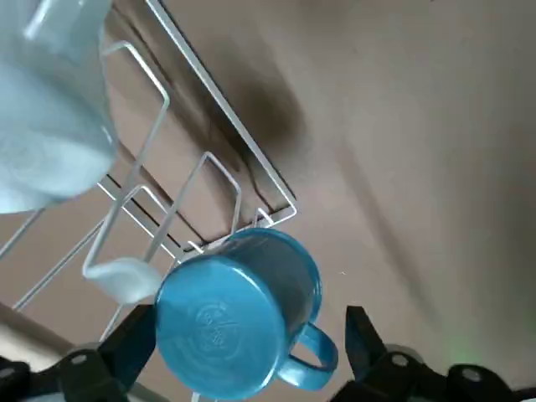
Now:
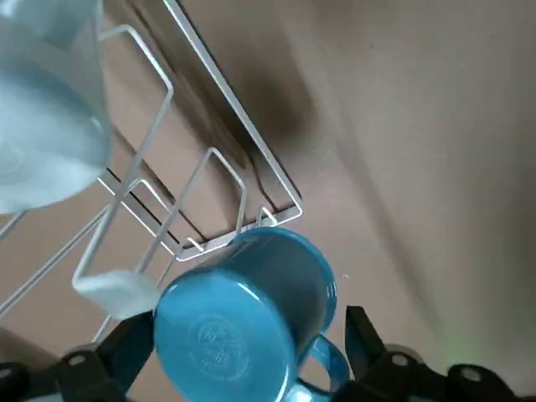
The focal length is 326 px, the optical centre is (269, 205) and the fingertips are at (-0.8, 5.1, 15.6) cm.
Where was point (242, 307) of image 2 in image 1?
[237, 291]
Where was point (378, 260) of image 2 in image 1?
[375, 258]
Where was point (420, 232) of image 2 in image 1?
[414, 231]
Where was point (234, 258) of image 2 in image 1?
[229, 250]
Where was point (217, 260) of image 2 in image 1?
[214, 252]
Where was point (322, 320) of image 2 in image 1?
[311, 310]
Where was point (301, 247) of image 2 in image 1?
[291, 247]
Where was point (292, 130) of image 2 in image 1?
[283, 133]
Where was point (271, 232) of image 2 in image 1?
[265, 232]
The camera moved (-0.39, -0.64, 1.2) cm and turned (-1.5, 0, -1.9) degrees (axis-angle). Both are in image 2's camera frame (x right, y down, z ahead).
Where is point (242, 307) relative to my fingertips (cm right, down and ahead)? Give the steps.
Match in image 1: (237, 291)
Lens distortion: small
With the camera's turn undone = (237, 291) rotated by (1.5, 0, 1.9) degrees = (235, 281)
Shift in y = 281 − 307 = -26 px
Pixels from centre = 281 − 205 = 76 px
Depth = (focal length × move down − pixels from centre × move ahead) / shift = (326 × (-0.64) − 76 × 1.2) / (-26) = (-208.64 − 91.2) / (-26) = -299.84 / (-26) = 11.5 cm
Right of the camera = (x − centre x) × depth / focal length = (242 − 269) × 11.5 / 326 = -1.0 cm
Down from the camera = (y − centre y) × depth / focal length = (307 − 205) × 11.5 / 326 = 3.6 cm
From the fingertips = (right, down, depth) − fingertips = (-1.0, 3.6, 11.5) − (-0.8, 5.1, 15.6) = (-0.2, -1.5, -4.1) cm
Between the fingers? no
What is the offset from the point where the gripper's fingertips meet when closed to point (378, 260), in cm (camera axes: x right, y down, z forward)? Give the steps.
Match in image 1: (375, 258)
Lens distortion: small
With the camera's turn undone = (375, 258) rotated by (1.5, 0, 1.9) degrees = (373, 253)
Shift in y = 253 − 260 = -7 px, too small to triangulate
Depth by eye ≈ 31.1 cm
Right of the camera = (x − centre x) × depth / focal length = (378 − 269) × 31.1 / 326 = 10.4 cm
Down from the camera = (y − centre y) × depth / focal length = (260 − 205) × 31.1 / 326 = 5.2 cm
From the fingertips = (right, down, depth) − fingertips = (10.4, 5.2, 31.1) − (-0.8, 5.1, 15.6) = (11.2, 0.1, 15.5) cm
Between the fingers? no
